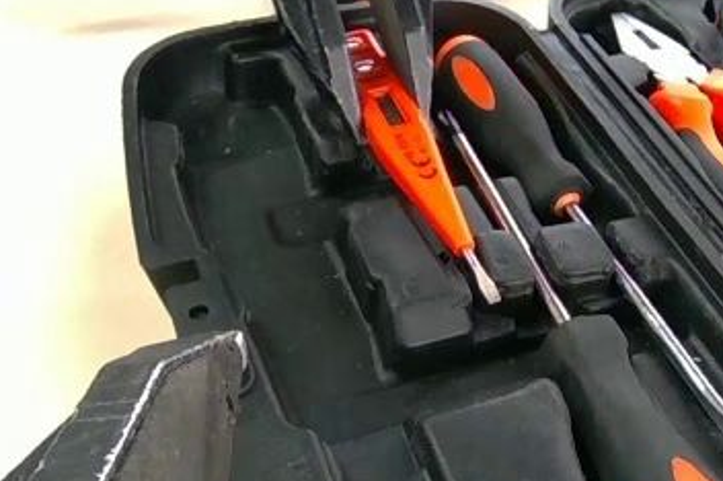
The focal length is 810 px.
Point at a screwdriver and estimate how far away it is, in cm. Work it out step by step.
Pixel: (399, 132)
Edge pixels: (398, 181), (442, 159)
Size in pixels = sqrt((442 - 398)**2 + (181 - 159)**2) = 49 px
Actual size ~ 1.5 cm
Depth = focal length * actual size / size in pixels = 810 * 1.5 / 49 = 24.8 cm
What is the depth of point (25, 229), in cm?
24.3
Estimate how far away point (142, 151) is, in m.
0.23
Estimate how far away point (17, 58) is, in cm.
29.6
